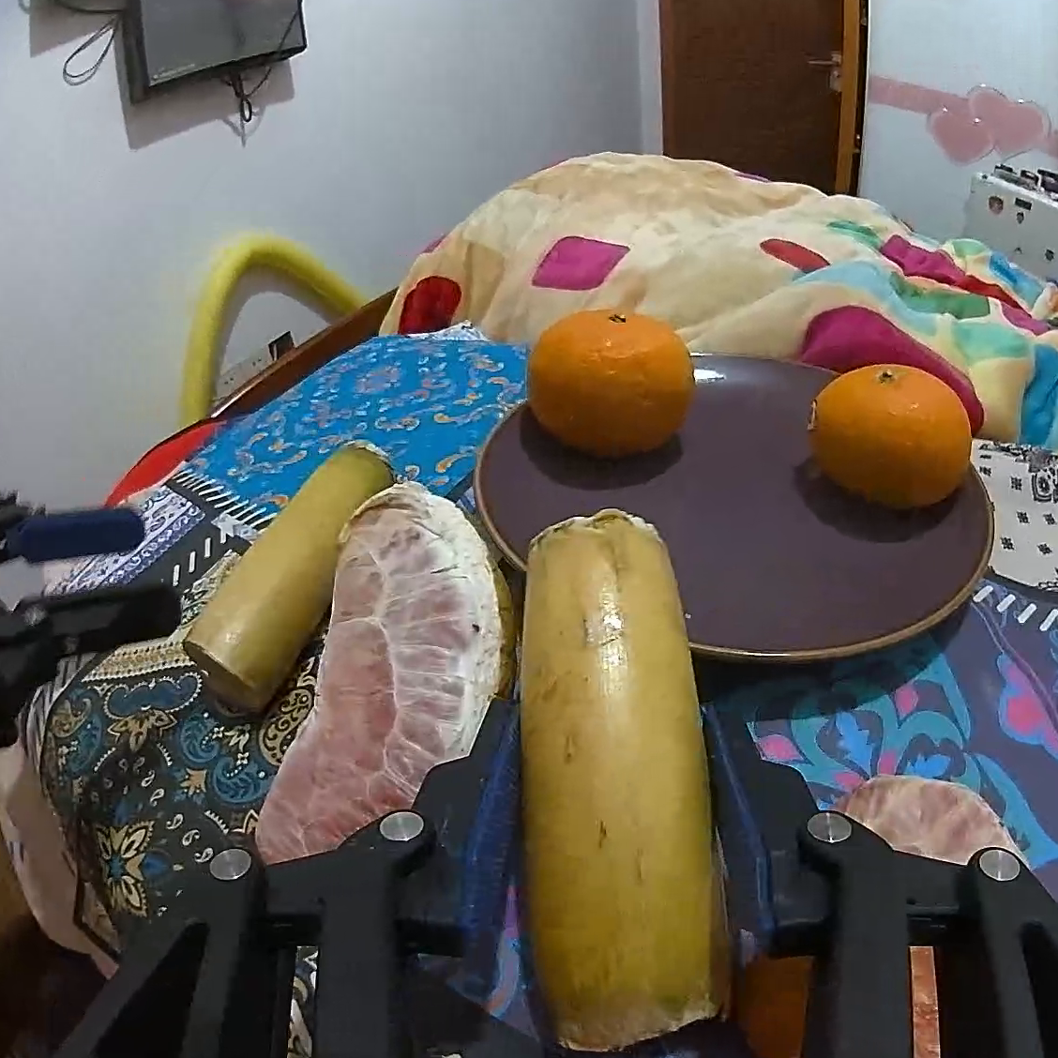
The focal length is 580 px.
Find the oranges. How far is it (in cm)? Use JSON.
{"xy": [612, 384], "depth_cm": 20.2}
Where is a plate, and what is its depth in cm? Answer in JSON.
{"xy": [747, 557], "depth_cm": 19.2}
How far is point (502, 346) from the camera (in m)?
0.336
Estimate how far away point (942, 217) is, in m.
1.392
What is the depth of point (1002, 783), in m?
0.131
